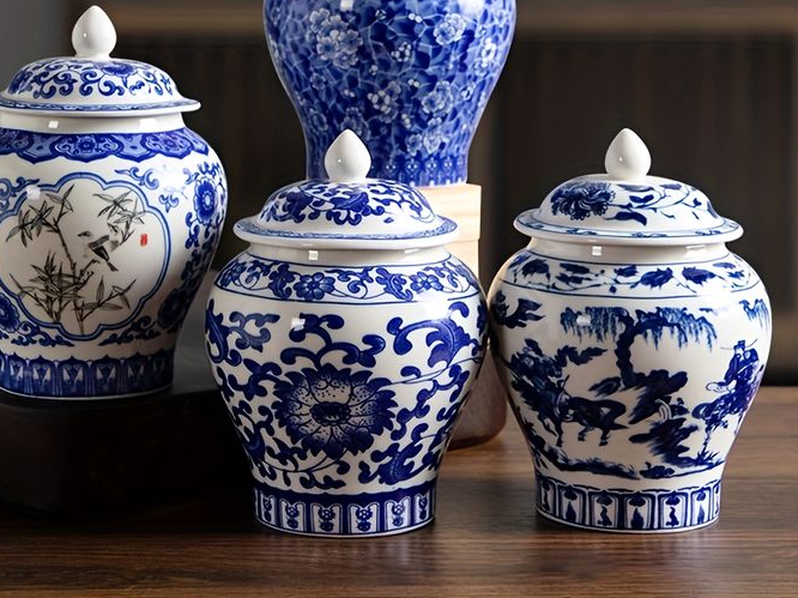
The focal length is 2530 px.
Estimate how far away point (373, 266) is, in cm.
87.9
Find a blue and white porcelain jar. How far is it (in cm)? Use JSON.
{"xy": [344, 350], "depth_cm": 86.7}
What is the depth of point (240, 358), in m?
0.884
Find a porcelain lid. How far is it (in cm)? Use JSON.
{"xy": [627, 206], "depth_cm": 89.0}
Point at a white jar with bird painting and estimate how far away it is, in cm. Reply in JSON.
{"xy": [86, 219], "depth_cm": 90.4}
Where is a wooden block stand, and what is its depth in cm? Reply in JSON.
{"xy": [466, 248], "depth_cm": 102.3}
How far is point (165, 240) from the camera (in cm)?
91.9
